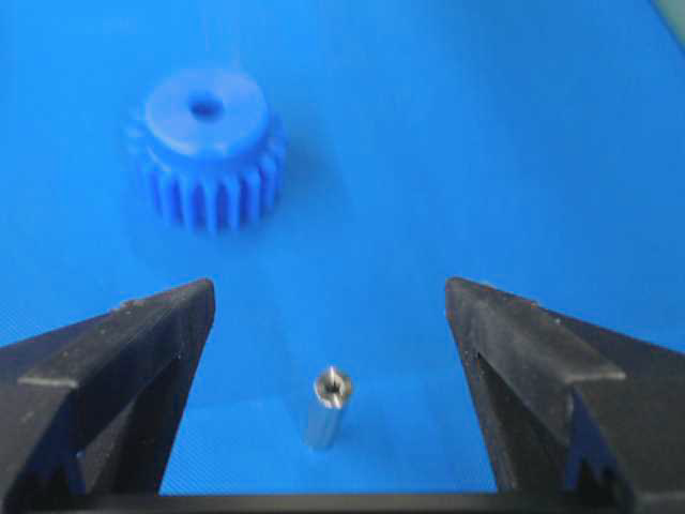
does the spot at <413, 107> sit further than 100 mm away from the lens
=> Yes
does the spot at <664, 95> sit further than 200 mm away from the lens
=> Yes
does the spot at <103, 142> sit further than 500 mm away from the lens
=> No
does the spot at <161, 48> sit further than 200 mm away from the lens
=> Yes
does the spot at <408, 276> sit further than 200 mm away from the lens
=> Yes
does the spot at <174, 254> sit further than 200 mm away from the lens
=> Yes
